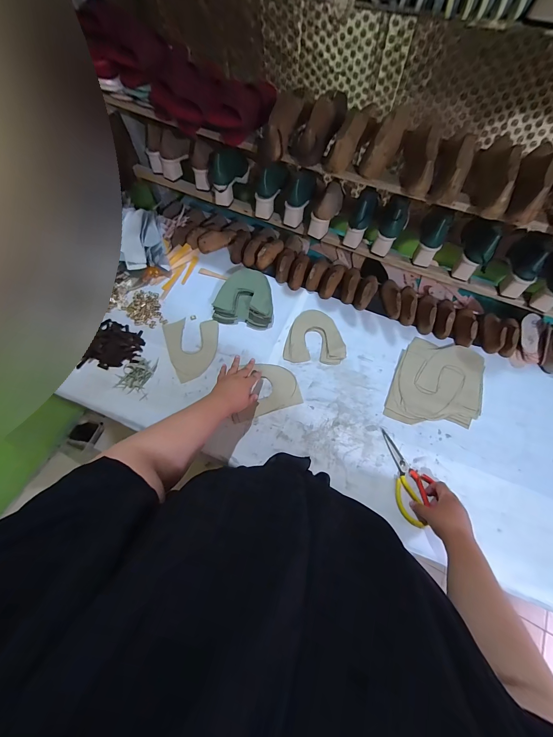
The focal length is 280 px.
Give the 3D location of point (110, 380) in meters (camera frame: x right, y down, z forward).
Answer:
(-0.447, 0.033, 0.749)

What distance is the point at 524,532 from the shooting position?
0.619m

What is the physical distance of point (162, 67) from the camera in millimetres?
674

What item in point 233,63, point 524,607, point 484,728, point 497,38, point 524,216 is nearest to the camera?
point 484,728

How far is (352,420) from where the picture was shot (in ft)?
2.330

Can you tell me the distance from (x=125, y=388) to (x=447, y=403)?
2.767 ft

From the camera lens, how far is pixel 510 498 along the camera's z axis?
641mm

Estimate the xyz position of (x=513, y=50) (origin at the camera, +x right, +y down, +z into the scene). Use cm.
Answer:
(52.5, -70.6, 61.9)

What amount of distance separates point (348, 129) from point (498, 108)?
44.1 centimetres

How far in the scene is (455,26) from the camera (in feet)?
2.063

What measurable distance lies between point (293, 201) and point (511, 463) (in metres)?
0.876

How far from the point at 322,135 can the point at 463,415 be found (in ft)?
2.454

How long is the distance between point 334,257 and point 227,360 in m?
0.678

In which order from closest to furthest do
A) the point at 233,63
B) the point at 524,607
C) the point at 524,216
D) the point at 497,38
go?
1. the point at 524,216
2. the point at 497,38
3. the point at 233,63
4. the point at 524,607

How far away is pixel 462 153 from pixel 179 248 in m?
0.784

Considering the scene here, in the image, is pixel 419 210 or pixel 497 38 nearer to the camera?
pixel 497 38

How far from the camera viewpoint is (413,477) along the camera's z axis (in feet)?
2.132

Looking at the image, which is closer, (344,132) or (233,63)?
(344,132)

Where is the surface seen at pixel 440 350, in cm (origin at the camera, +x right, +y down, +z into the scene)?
(46.3, -5.0, 78.8)

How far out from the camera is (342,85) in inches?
31.33

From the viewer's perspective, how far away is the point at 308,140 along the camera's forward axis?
23.94 inches

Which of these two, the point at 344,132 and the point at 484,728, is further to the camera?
the point at 344,132

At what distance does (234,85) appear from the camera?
2.224 ft
